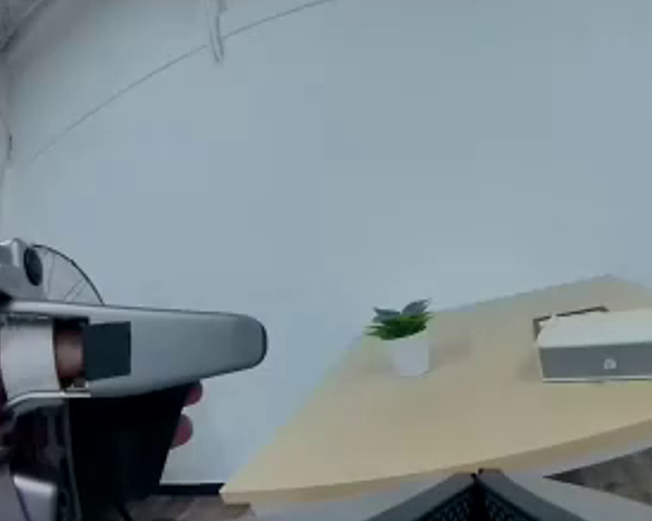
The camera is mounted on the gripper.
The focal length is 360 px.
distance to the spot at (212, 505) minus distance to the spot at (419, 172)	0.62 m
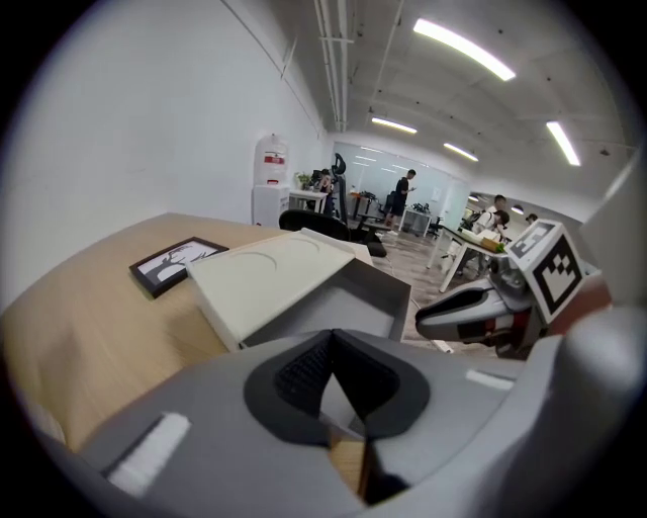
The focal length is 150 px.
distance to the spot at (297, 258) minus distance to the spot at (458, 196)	-3.42 m
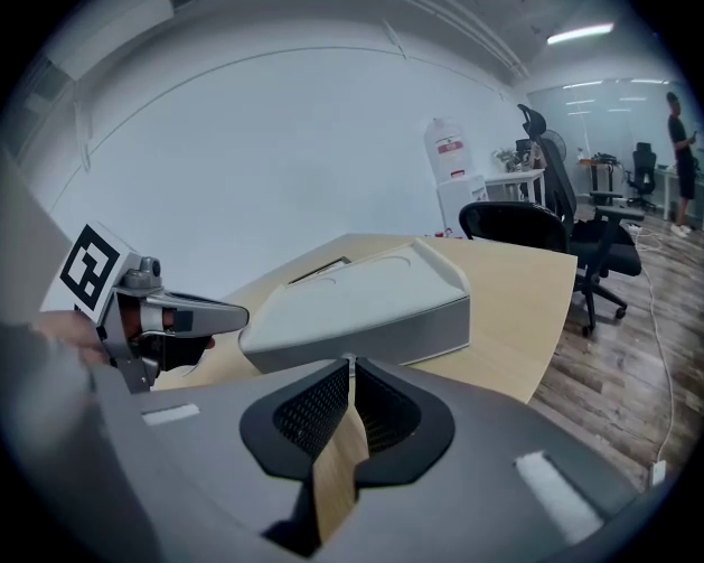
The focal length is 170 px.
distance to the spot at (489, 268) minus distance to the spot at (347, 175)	-0.67 m
